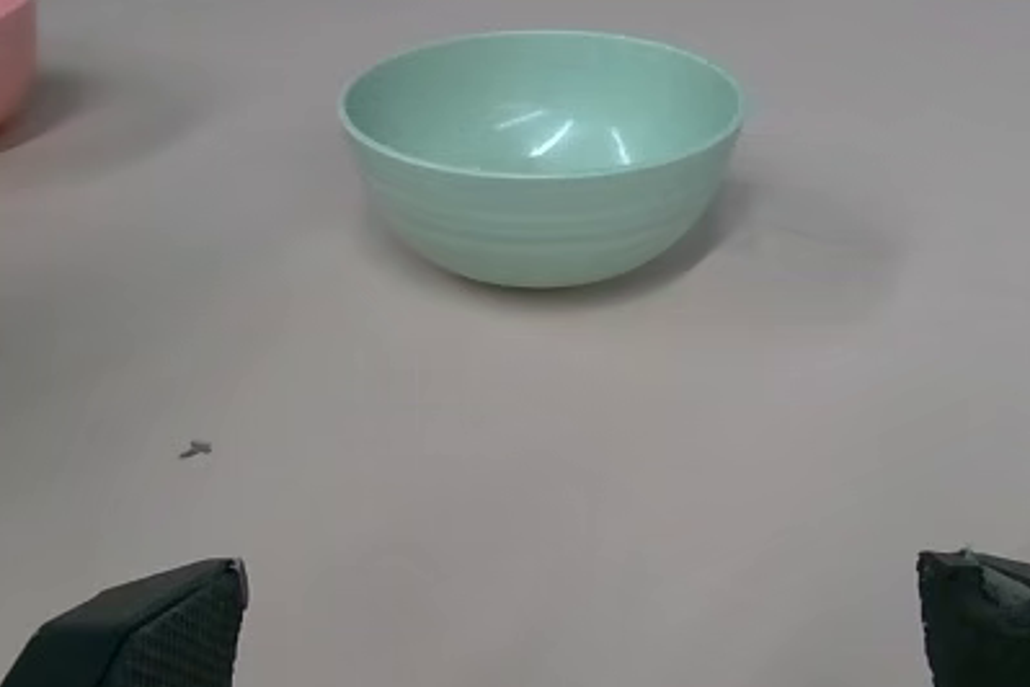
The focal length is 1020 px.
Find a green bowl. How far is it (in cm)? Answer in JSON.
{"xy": [543, 148], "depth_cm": 37.8}
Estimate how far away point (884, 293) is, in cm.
33.9
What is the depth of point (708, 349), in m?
0.314
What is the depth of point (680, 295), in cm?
33.6
